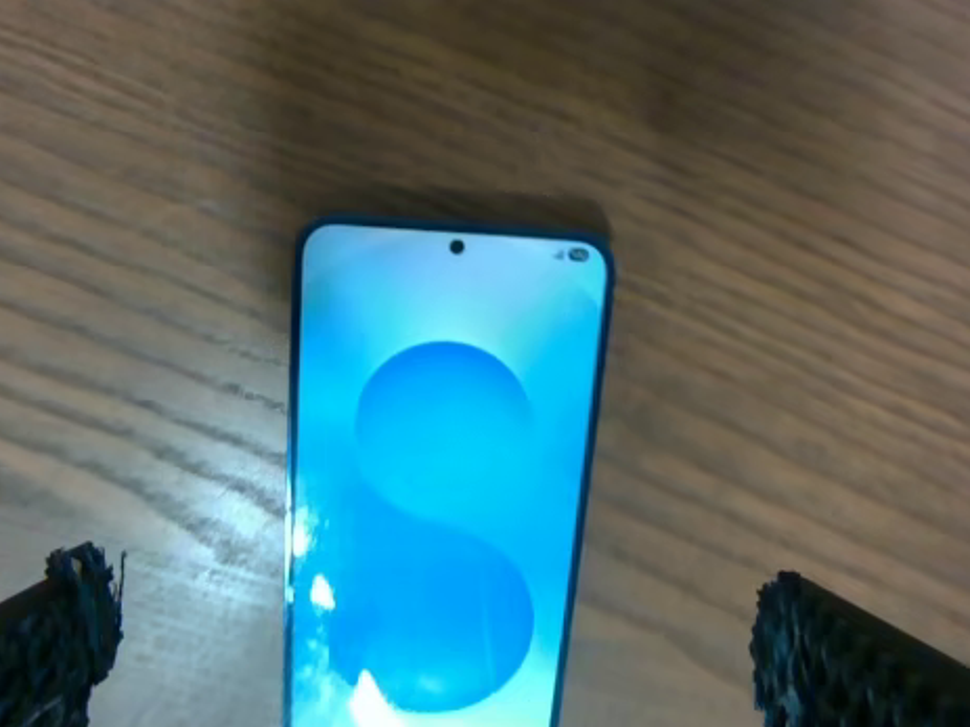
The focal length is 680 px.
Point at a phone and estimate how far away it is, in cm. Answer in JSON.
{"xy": [451, 313], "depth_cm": 16.1}
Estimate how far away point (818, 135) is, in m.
0.166
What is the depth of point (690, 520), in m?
0.185
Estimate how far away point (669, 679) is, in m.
0.195
